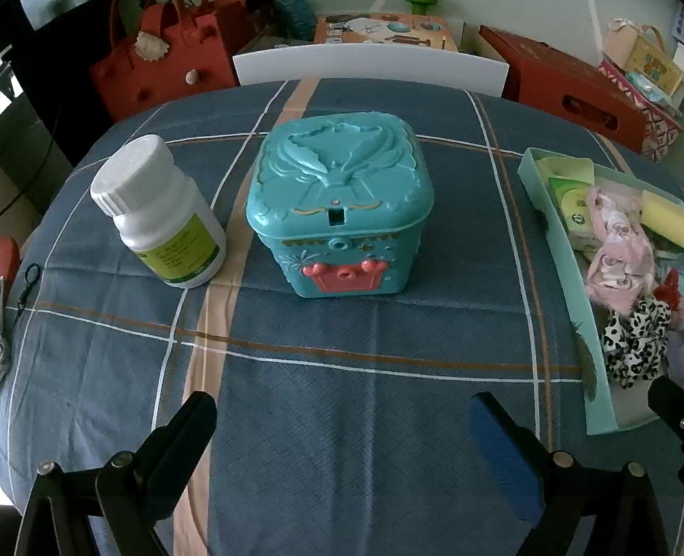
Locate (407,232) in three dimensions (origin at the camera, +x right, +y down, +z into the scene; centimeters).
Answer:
(2.7, -1.9, 12.5)

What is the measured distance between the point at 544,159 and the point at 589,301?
146 mm

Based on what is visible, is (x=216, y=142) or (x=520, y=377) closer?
(x=520, y=377)

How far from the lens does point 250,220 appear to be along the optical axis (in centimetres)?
12.6

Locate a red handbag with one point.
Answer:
[166, 60]

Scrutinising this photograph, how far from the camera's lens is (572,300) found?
0.165 metres

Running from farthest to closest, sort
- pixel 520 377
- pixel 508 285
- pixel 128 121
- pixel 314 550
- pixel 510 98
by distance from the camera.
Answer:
pixel 510 98
pixel 128 121
pixel 508 285
pixel 520 377
pixel 314 550

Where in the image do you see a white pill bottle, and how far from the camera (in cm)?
(161, 214), 14.5 cm

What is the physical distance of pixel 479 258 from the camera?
19.5cm

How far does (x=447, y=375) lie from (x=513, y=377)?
0.141 feet

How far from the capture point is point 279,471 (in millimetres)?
138

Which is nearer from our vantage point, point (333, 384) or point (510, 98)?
point (333, 384)

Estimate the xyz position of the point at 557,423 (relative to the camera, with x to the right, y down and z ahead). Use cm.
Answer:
(13.3, 8.5, 13.8)

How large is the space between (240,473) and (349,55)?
477mm

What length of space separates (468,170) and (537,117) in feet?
0.671

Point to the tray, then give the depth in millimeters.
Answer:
(560, 259), 179 millimeters

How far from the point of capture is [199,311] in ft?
0.623

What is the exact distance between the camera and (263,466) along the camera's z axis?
140 millimetres

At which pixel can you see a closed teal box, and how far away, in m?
[338,209], 0.117 m

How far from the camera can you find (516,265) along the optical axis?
7.53 inches

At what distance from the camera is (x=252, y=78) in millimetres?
388
